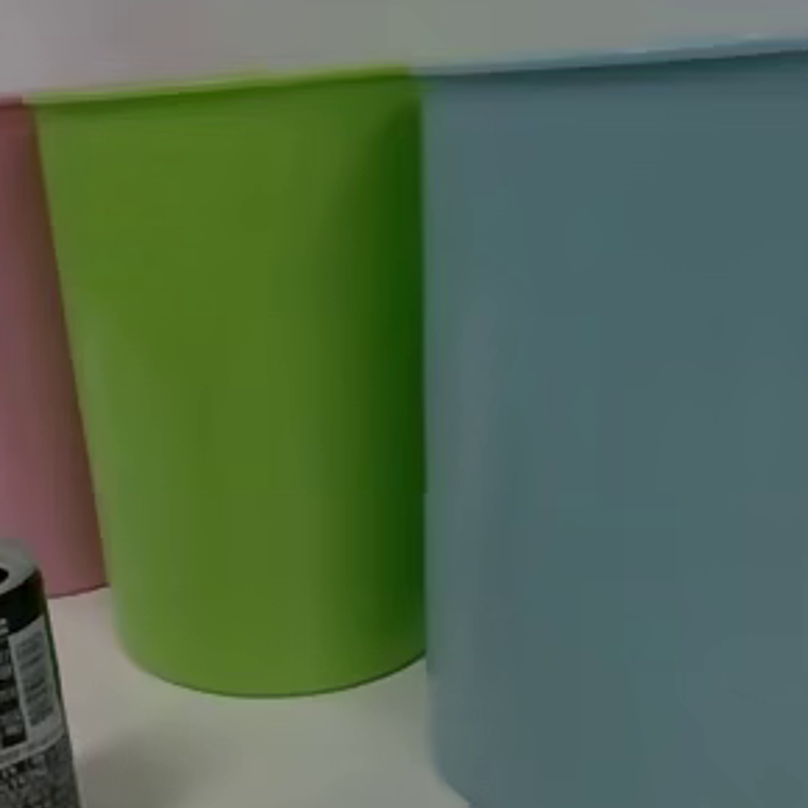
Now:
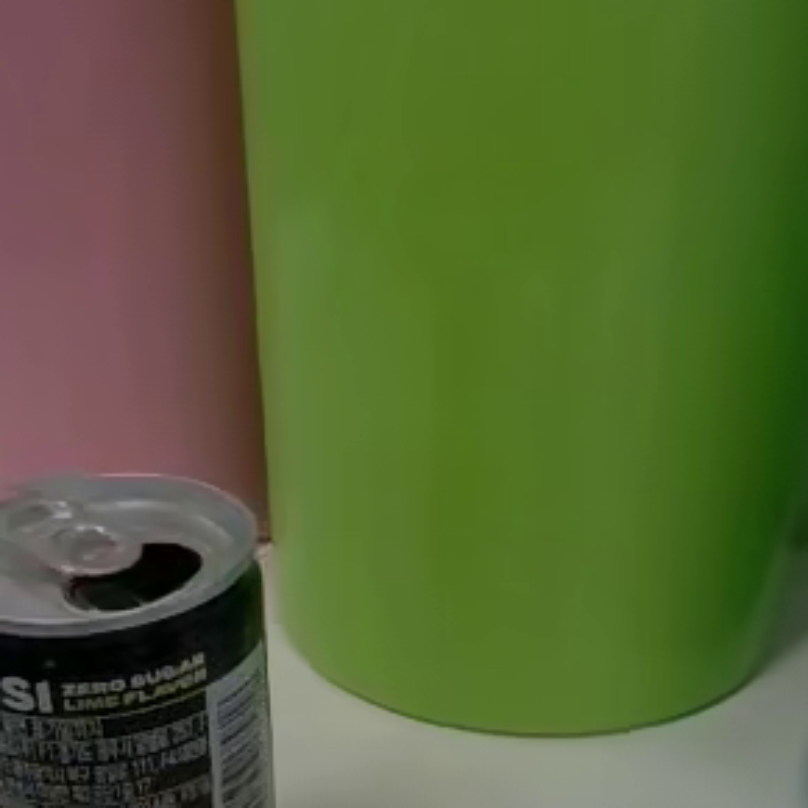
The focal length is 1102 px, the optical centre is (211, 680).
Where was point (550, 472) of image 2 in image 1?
[251, 525]
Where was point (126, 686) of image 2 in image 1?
out of view
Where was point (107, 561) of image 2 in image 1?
out of view
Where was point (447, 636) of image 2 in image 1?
[205, 632]
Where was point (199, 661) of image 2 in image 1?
[3, 622]
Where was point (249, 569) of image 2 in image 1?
[32, 574]
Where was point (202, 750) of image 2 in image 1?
[9, 672]
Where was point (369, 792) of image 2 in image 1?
[155, 733]
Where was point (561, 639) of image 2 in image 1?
[274, 630]
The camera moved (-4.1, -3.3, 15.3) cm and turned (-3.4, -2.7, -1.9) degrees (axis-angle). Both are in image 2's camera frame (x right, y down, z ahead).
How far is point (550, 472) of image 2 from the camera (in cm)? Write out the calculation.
Match in image 1: (251, 525)
Lens distortion: small
With the camera's turn undone = (251, 525) rotated by (3.4, 2.7, 1.9) degrees = (310, 459)
Parallax in x = 310 − 550 = -240 px
Pixels from centre = 310 − 211 = 99 px
Depth = (focal length × move right − pixels from centre × move ahead) / parallax = (1102 × (-4.1) − 99 × 15.3) / (-240) = (-4518.2 − 1514.7) / (-240) = -6032.9 / (-240) = 25.1 cm
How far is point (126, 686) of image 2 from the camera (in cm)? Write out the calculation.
Match in image 1: out of view, so can't triangulate
Estimated depth ≈ 15.2 cm
